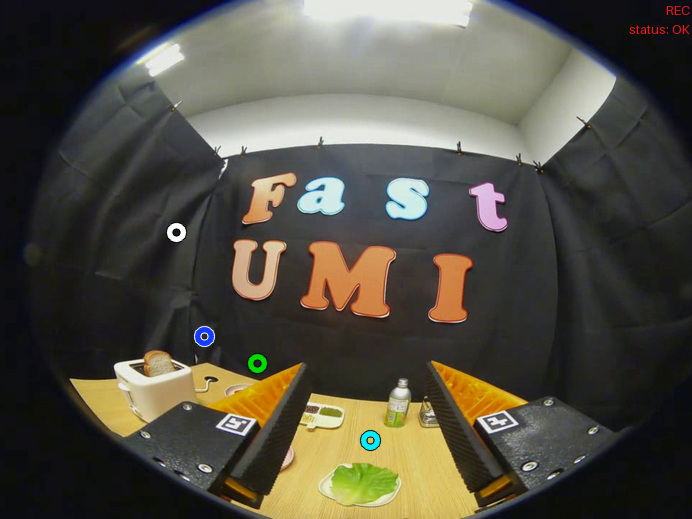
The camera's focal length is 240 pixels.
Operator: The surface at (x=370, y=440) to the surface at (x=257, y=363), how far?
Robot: about 73.2 centimetres
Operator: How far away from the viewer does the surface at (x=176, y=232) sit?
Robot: about 111.6 centimetres
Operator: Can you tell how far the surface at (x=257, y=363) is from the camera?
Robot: about 98.2 centimetres
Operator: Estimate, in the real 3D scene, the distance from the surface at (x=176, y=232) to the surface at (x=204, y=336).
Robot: about 68.9 centimetres
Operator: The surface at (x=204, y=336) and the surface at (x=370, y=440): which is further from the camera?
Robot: the surface at (x=204, y=336)
